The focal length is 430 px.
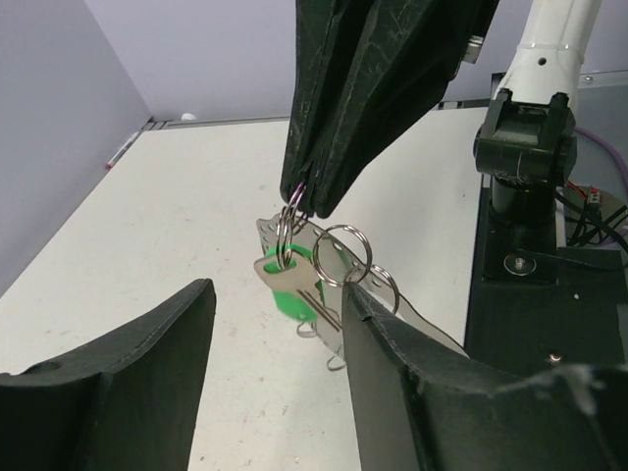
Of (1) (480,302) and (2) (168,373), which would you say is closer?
(2) (168,373)

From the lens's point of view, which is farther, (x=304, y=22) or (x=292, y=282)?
(x=292, y=282)

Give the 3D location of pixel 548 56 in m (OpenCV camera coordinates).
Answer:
(0.205, -0.157, 0.382)

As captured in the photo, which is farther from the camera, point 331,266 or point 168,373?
point 331,266

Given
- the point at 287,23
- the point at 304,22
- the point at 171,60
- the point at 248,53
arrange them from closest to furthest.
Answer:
1. the point at 304,22
2. the point at 287,23
3. the point at 248,53
4. the point at 171,60

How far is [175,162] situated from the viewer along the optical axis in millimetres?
801

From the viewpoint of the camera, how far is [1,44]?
2.208ft

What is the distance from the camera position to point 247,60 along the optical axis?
31.74 inches

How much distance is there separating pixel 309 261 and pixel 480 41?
108 mm

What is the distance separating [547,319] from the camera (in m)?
0.410

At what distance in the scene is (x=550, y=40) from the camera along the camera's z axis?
1.249 ft

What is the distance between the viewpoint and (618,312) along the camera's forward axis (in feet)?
1.315

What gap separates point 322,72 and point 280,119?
0.702 meters

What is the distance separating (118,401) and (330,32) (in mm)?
116

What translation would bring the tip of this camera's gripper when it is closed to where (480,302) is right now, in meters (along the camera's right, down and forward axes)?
(0.182, 0.050, 0.292)

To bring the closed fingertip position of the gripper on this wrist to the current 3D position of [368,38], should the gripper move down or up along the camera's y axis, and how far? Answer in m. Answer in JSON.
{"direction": "up", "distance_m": 0.077}

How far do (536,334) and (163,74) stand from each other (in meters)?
0.843

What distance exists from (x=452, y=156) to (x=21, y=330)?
67.4cm

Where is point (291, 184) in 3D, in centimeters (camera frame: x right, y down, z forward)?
(-0.8, -1.7, 14.8)

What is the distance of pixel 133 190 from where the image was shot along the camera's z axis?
772 mm

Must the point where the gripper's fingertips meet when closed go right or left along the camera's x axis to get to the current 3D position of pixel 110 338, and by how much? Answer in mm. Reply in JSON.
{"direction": "left", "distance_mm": 31}

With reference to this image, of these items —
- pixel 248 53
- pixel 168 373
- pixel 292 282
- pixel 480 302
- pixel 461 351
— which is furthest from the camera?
pixel 248 53

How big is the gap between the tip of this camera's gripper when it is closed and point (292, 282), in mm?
13

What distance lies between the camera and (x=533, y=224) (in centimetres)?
47.1

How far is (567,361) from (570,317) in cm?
4.6

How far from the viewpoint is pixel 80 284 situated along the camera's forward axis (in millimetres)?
630

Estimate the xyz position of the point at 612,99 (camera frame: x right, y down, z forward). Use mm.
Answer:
(406, -185, 598)
